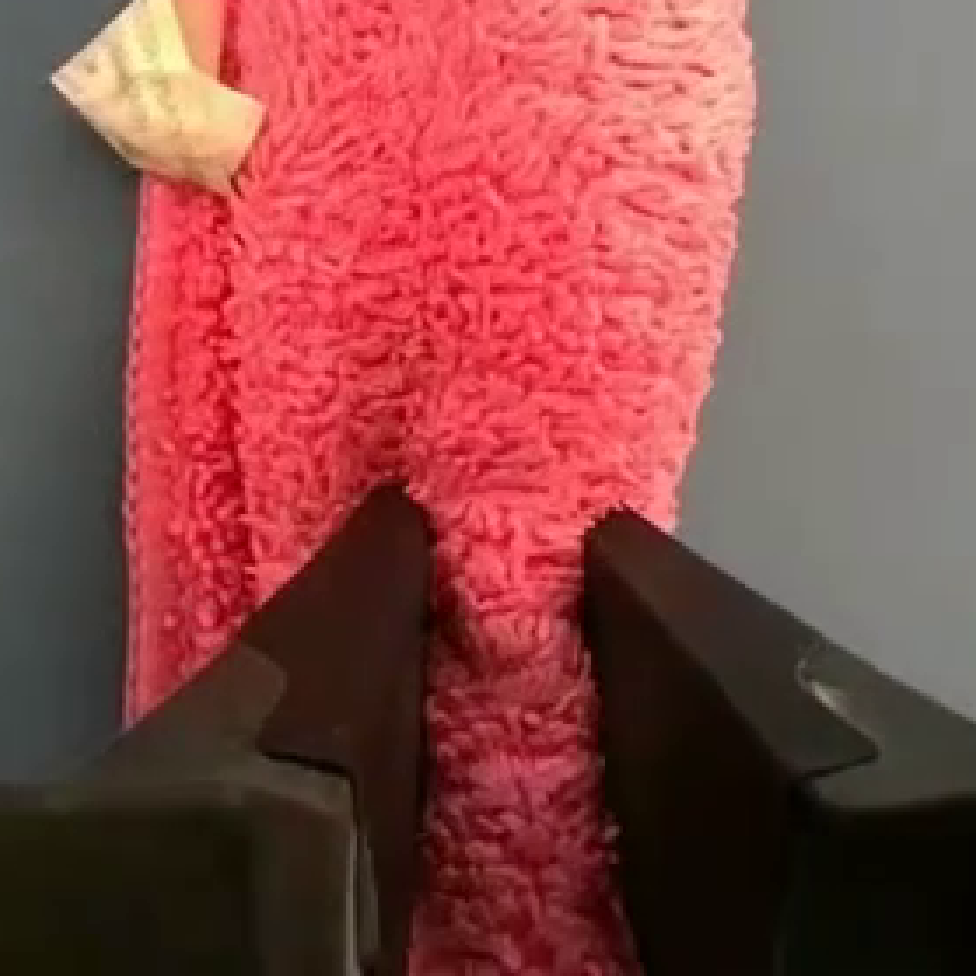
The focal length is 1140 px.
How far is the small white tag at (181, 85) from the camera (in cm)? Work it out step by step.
Real size ≈ 1.8 cm
Edges: (115, 19), (246, 150)
Size in the image = √((246 - 115)² + (150 - 19)²) = 185 px
Depth = focal length × real size / size in the image = 1140 × 1.8 / 185 = 11.1 cm
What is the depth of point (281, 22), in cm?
11.0
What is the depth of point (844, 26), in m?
0.168
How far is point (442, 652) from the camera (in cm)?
9.6
